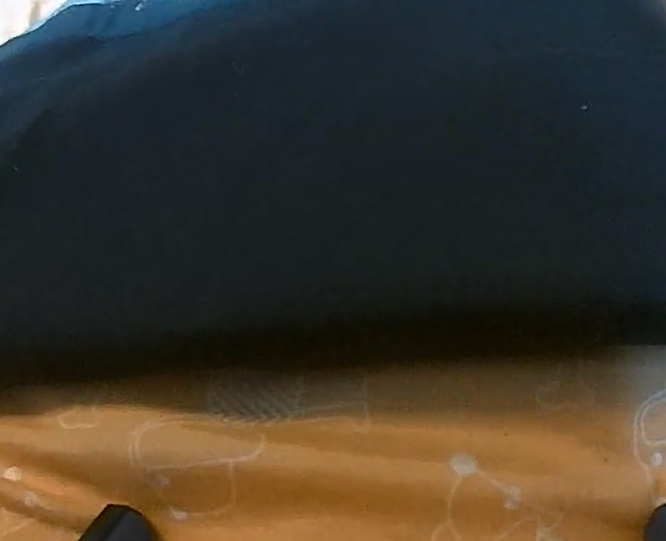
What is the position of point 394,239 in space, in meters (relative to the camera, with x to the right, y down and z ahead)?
(0.013, -0.007, 0.123)

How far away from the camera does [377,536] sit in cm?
10.1

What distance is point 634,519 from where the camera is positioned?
3.72 inches

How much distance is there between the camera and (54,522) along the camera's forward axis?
113 mm

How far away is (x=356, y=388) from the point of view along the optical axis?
120mm

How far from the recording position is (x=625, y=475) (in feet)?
0.323

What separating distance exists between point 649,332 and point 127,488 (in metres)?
0.117

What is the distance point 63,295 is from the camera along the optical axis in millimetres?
134

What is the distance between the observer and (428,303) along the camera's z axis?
114mm

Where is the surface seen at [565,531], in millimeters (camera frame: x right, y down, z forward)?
(44, 49, 96)

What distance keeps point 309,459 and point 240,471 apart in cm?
1.5

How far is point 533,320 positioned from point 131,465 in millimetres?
91

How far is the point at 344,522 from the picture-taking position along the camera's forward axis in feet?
0.345

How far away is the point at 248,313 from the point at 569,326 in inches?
2.61

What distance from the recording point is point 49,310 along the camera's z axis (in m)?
0.133

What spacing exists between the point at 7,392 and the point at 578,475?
14.3cm

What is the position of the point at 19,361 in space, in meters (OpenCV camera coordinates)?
(-0.081, 0.020, 0.131)

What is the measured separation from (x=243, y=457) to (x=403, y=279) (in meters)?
0.049
